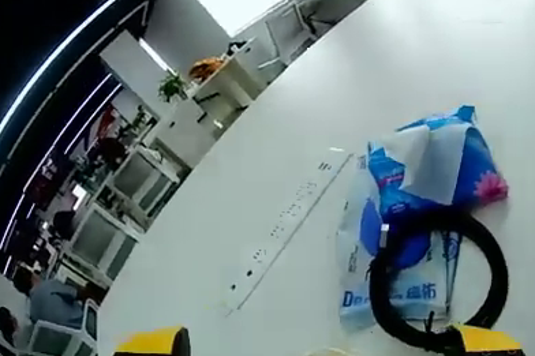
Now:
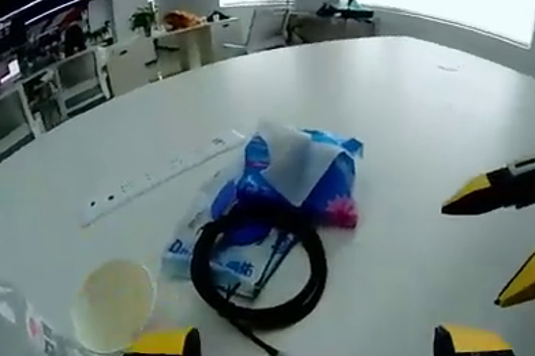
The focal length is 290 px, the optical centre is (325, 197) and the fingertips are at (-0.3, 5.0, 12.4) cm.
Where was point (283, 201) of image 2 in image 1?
[433, 205]
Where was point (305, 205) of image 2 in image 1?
[455, 199]
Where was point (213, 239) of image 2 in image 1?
[384, 276]
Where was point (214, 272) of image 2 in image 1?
[400, 308]
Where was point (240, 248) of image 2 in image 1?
[412, 271]
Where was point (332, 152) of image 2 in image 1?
[458, 133]
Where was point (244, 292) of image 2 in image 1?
[438, 315]
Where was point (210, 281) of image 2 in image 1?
[400, 320]
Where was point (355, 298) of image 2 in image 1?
out of view
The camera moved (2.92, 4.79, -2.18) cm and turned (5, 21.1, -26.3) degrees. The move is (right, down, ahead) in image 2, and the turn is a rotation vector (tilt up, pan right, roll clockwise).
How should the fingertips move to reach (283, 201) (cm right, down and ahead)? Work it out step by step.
Match in image 1: (433, 205)
Lens distortion: small
Without the rotation = (433, 205) rotated by (-5, -21.1, 26.3) degrees = (306, 250)
Parallax in y = 250 - 201 = 49 px
Pixels from centre = 250 - 197 = 53 px
Depth = (focal length * move down - pixels from centre * move ahead) / parallax = (290 * 4.79 - 53 * (-2.18)) / 49 = (1389.1 - (-115.54)) / 49 = 1504.64 / 49 = 30.7 cm
Right of the camera = (x - centre x) * depth / focal length = (283 - 325) * 30.7 / 290 = -4.4 cm
Down from the camera = (y - centre y) * depth / focal length = (201 - 197) * 30.7 / 290 = 0.4 cm
From the fingertips = (right, down, depth) - fingertips = (-4.4, 0.4, 30.7) - (-0.3, 5.0, 12.4) = (-4.1, -4.6, 18.3) cm
Between the fingers? no
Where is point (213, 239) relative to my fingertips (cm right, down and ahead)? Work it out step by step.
Match in image 1: (384, 276)
Lens distortion: small
Without the rotation = (384, 276) rotated by (-5, -21.1, 26.3) degrees = (230, 299)
Parallax in y = 299 - 239 = 60 px
Pixels from centre = 299 - 197 = 102 px
Depth = (focal length * move down - pixels from centre * move ahead) / parallax = (290 * 4.79 - 102 * (-2.18)) / 60 = (1389.1 - (-222.36)) / 60 = 1611.46 / 60 = 26.9 cm
Right of the camera ≈ -11.0 cm
Down from the camera ≈ 4.1 cm
From the fingertips = (right, down, depth) - fingertips = (-11.0, 4.1, 26.9) - (-0.3, 5.0, 12.4) = (-10.7, -0.9, 14.5) cm
Between the fingers? no
